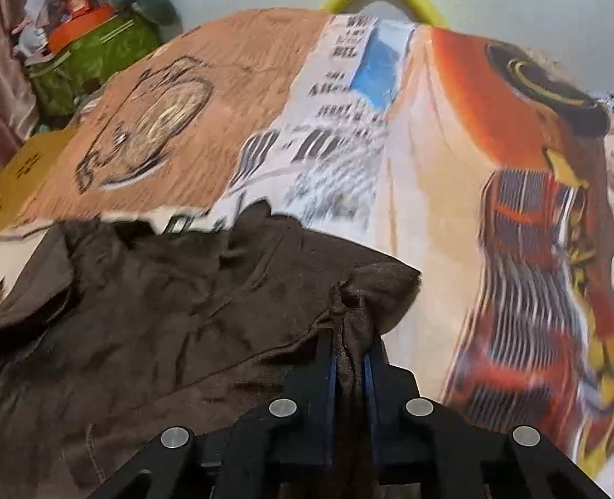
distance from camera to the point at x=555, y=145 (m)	0.235
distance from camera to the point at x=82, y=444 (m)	0.103
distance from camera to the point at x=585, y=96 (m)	0.258
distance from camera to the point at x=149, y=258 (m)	0.182
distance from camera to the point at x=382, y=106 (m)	0.278
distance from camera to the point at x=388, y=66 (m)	0.333
